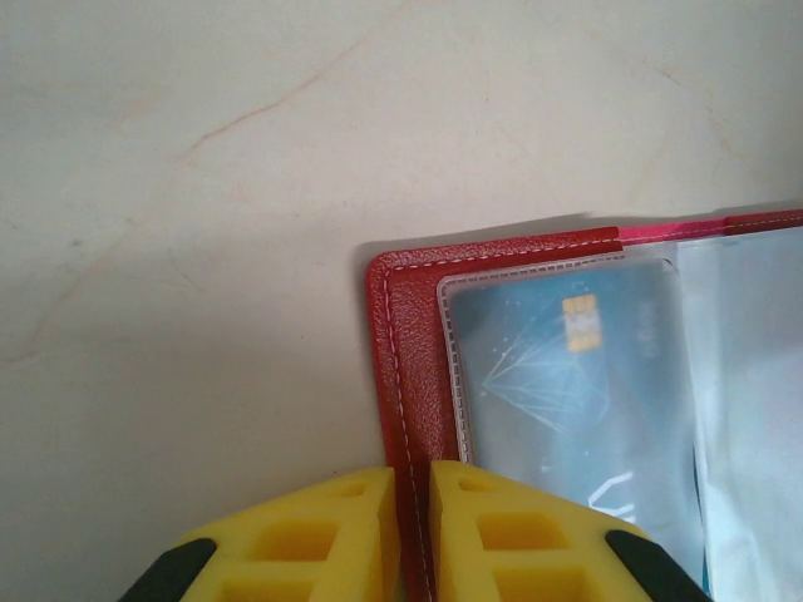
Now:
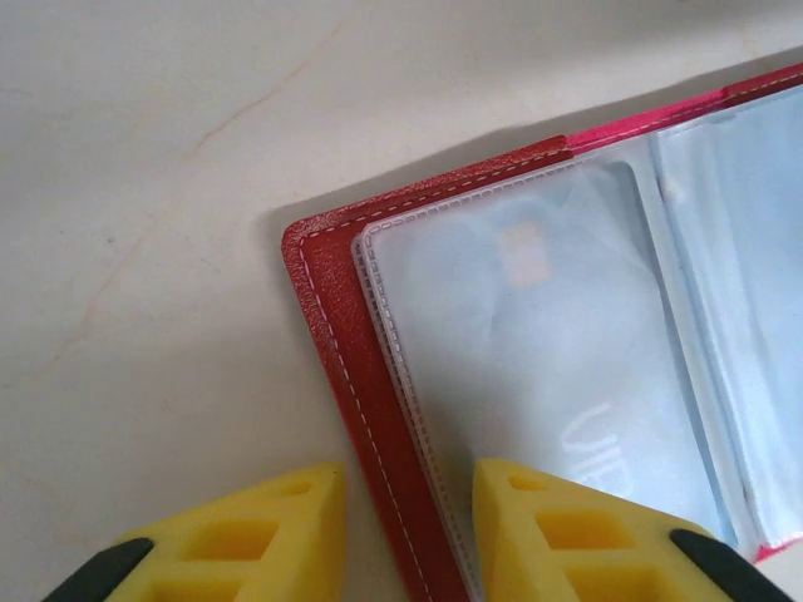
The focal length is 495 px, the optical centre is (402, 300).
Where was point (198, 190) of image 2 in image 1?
[188, 197]
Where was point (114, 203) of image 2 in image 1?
[88, 201]
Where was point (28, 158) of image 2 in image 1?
out of view
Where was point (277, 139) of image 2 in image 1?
[281, 153]
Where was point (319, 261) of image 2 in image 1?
moved
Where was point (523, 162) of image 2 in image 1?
moved
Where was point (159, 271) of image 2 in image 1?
[134, 284]
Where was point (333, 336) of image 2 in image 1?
moved
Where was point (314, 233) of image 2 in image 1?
moved
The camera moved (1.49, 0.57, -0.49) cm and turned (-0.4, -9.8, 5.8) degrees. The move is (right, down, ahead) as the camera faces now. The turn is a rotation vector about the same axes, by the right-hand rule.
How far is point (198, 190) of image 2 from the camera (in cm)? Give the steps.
Match in image 1: (188, 197)
Lens distortion: small
With the camera's turn undone = (188, 197) rotated by (0.4, 9.8, -5.8) degrees = (273, 216)
Disparity in x = 273 - 198 = 75 px
Pixels from centre = 273 - 402 = -129 px
Depth = (focal length * move right - pixels from centre * move ahead) / disparity = (495 * 1.49 - (-129) * (-0.49)) / 75 = (737.55 - 63.21) / 75 = 674.34 / 75 = 9.0 cm
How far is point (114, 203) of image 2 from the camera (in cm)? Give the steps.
Match in image 1: (88, 201)
Lens distortion: small
With the camera's turn undone = (88, 201) rotated by (0.4, 9.8, -5.8) degrees = (188, 232)
Disparity in x = 188 - 114 = 74 px
Pixels from centre = 188 - 402 = -214 px
Depth = (focal length * move right - pixels from centre * move ahead) / disparity = (495 * 1.49 - (-214) * (-0.49)) / 74 = (737.55 - 104.86) / 74 = 632.69 / 74 = 8.5 cm
